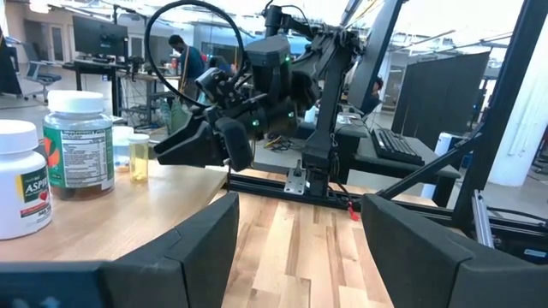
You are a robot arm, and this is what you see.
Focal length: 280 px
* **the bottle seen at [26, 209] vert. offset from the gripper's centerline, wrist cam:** Down: 66 mm.
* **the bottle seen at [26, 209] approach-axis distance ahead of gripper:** 107 mm.
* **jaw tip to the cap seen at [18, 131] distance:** 250 mm.
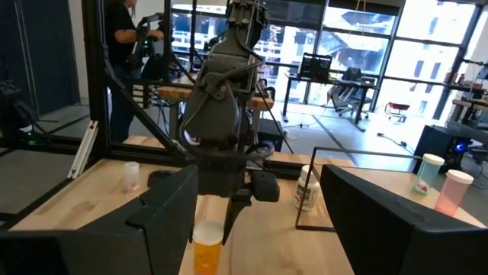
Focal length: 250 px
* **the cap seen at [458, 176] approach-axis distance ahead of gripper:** 184 mm.
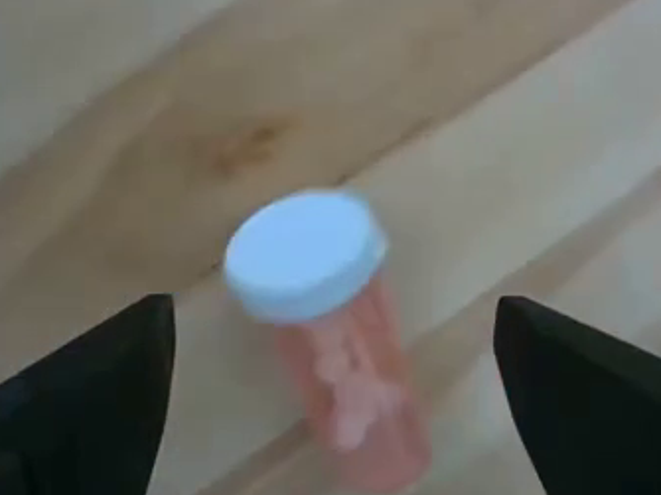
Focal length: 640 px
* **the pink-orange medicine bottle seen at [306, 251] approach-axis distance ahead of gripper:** 8 mm.
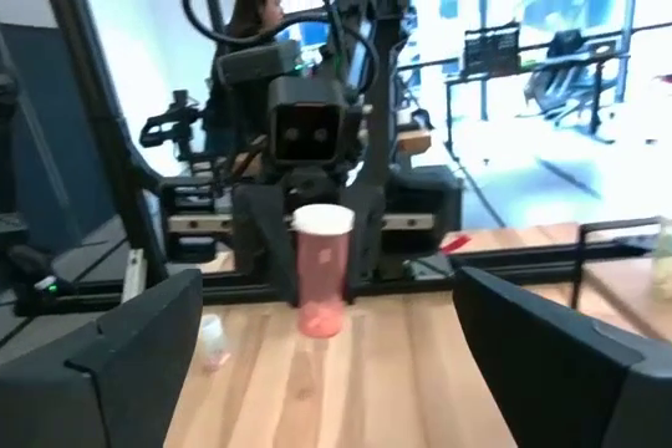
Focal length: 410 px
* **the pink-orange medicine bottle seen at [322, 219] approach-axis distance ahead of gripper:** 76 mm.
